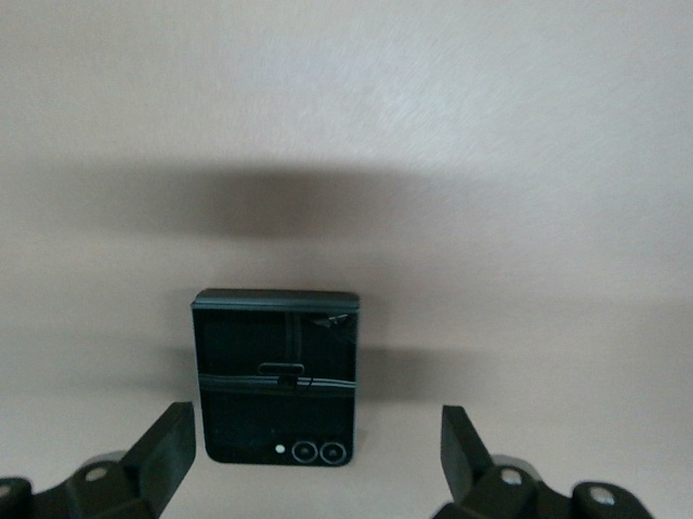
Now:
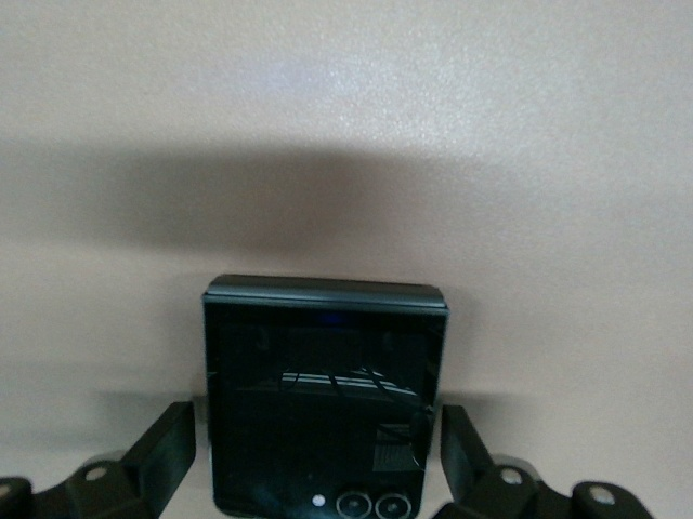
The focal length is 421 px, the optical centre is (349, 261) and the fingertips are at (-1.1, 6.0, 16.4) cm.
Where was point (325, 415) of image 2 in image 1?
[280, 384]
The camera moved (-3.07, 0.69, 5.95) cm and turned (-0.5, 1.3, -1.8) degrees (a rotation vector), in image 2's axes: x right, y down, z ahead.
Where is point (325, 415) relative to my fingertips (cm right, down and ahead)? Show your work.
Same point in image 1: (280, 384)
Lens distortion: small
Corrected for the turn = (280, 384) rotated by (0.5, -1.3, 1.8) degrees = (267, 378)
Parallax in x = 267 - 325 = -58 px
Pixels from centre = 267 - 349 = -82 px
Depth = (focal length * move right - pixels from centre * move ahead) / parallax = (421 * (-3.07) - (-82) * 5.95) / (-58) = (-1292.47 - (-487.9)) / (-58) = -804.57 / (-58) = 13.9 cm
Right of the camera = (x - centre x) * depth / focal length = (325 - 349) * 13.9 / 421 = -0.8 cm
Down from the camera = (y - centre y) * depth / focal length = (415 - 261) * 13.9 / 421 = 5.1 cm
Offset = (right, down, depth) - fingertips = (-0.8, 5.1, 13.9) - (-1.1, 6.0, 16.4) = (0.3, -0.9, -2.5) cm
If I closed now, would that point be between the fingertips? maybe
